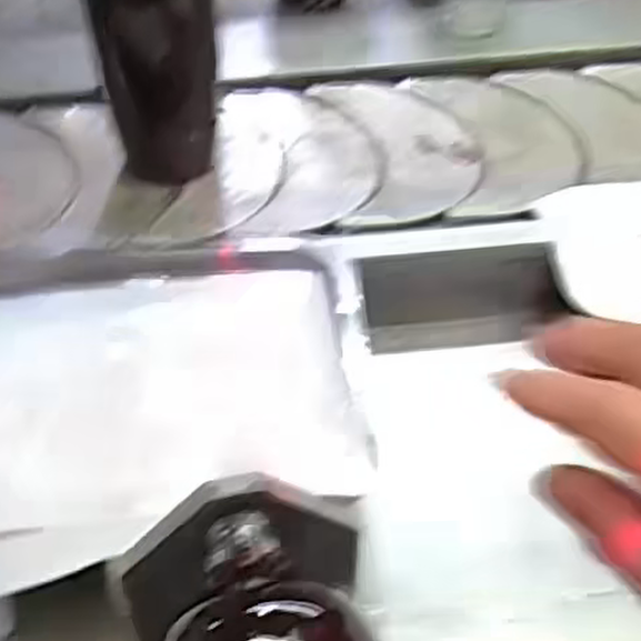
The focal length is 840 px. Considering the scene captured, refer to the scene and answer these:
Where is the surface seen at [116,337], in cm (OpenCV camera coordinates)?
(-11.5, 1.0, 46.5)

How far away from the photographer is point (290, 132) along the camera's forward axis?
26.25 inches

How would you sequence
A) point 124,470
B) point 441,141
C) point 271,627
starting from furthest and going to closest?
point 441,141 > point 124,470 > point 271,627

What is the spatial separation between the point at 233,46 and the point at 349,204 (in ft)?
0.778

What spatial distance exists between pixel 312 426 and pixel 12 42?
1.818 ft

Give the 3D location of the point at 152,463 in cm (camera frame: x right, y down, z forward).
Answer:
(-8.3, 7.1, 40.8)

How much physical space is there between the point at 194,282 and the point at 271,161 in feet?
0.577

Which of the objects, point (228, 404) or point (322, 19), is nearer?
point (228, 404)

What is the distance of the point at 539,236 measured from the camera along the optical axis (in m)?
0.568

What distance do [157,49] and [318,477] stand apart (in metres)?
0.312

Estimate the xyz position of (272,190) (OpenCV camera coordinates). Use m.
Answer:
(-0.036, -0.094, 0.620)

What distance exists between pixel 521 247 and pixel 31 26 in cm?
52.9

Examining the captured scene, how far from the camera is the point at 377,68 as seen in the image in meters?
0.729

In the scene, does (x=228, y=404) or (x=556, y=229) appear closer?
(x=228, y=404)

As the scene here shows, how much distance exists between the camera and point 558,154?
0.648 meters

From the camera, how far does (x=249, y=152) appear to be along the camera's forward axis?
649 millimetres

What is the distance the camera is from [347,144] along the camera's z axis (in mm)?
659

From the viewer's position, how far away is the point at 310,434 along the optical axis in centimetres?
41.9

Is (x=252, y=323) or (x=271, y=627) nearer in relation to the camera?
(x=271, y=627)

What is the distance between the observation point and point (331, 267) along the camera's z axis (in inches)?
20.16

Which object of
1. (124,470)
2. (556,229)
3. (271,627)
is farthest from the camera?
(556,229)

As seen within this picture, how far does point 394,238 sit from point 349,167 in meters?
0.108

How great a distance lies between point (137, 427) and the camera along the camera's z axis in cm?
42.5
